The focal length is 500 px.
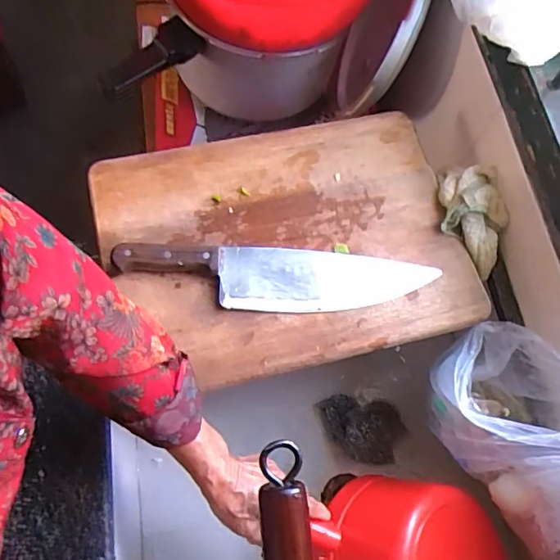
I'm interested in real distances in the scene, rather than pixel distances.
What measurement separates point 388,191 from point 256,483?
35.7cm

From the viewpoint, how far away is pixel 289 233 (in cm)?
56.1

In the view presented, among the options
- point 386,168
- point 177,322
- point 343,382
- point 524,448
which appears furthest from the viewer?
point 343,382

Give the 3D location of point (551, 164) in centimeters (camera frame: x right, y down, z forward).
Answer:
(28.2, -12.0, 51.6)

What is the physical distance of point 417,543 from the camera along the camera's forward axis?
1.589 feet

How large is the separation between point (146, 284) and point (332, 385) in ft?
1.013

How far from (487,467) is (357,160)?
37.5cm

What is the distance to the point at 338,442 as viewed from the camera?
65.8cm

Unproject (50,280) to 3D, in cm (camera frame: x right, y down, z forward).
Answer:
(-15.0, 0.0, 32.3)

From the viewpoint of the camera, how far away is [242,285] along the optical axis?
0.522 meters

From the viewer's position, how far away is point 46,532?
46.2cm

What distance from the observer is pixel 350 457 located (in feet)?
2.192

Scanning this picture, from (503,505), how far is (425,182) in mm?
373

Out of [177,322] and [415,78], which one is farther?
[415,78]

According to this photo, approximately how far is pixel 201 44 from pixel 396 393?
1.847 feet

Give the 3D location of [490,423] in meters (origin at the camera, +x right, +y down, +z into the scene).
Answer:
(0.197, 0.135, 0.465)

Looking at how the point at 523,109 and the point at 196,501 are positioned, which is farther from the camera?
the point at 196,501

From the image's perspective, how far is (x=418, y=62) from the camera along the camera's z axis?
2.385 ft

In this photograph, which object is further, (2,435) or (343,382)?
(343,382)

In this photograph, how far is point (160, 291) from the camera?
20.77 inches

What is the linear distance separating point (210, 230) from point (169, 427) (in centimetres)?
22.8

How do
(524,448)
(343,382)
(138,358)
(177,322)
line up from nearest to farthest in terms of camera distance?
(138,358), (524,448), (177,322), (343,382)

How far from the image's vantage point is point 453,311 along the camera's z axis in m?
0.536
